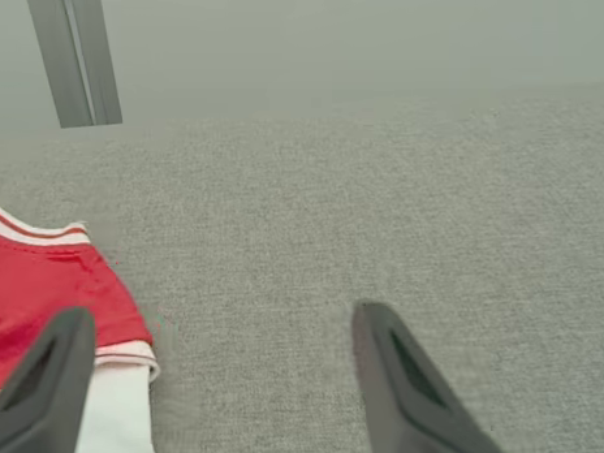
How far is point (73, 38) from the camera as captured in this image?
68.9cm

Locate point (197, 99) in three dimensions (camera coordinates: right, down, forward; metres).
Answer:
(-0.121, -0.145, 0.741)

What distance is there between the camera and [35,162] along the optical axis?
375 millimetres

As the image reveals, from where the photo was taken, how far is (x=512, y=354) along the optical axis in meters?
0.237

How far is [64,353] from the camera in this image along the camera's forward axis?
3.54 inches

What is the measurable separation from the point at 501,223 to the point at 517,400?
107mm

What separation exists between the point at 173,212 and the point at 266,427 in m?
0.139

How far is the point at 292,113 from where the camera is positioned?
0.443m

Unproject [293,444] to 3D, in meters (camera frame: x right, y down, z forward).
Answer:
(-0.003, 0.070, 0.203)

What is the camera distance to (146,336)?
0.226 m

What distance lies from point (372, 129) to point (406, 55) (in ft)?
1.197

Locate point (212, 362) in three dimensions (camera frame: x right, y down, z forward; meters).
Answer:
(-0.032, 0.050, 0.230)

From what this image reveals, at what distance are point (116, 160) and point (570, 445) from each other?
0.909 feet

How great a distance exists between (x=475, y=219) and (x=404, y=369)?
0.228 metres

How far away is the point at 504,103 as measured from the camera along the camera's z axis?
17.53 inches

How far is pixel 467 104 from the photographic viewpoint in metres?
0.443

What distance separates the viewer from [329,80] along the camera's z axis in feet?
2.453

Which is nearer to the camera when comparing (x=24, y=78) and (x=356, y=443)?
(x=356, y=443)

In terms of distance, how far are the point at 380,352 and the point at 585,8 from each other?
74.0 centimetres

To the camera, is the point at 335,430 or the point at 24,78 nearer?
the point at 335,430
